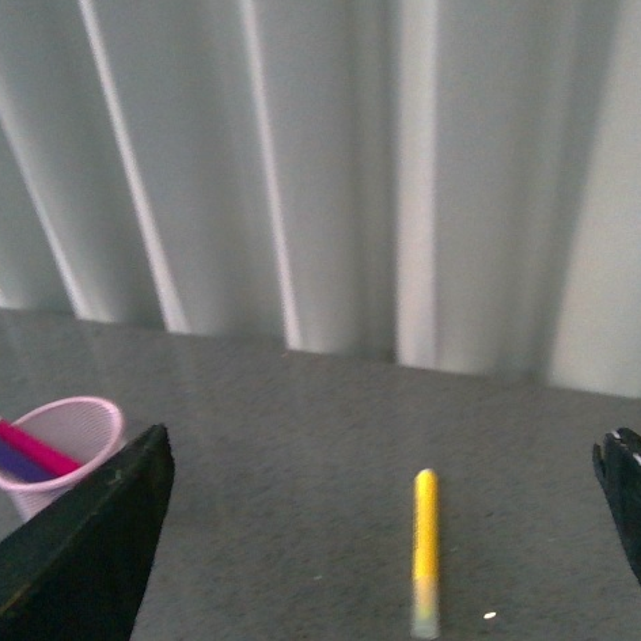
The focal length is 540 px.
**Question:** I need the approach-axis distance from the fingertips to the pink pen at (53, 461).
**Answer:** 21.5cm

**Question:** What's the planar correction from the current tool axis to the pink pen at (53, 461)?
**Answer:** 21.5cm left, 21.7cm down

